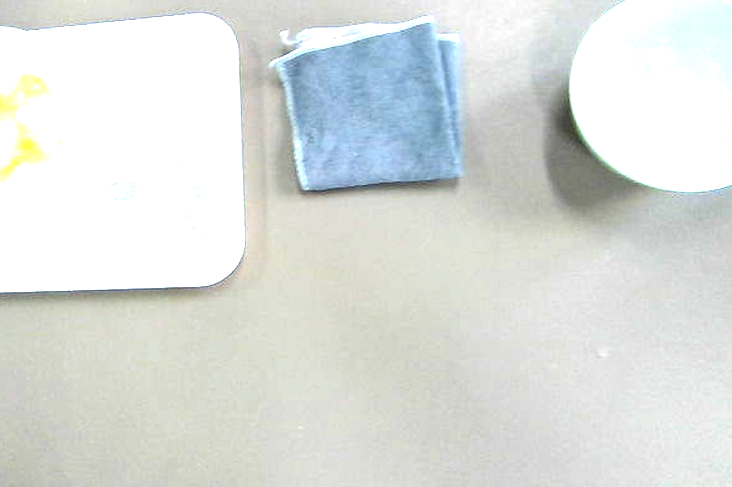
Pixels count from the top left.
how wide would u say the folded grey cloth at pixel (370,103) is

I'd put it at 131 millimetres.

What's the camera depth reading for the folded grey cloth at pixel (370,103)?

Its depth is about 444 millimetres.

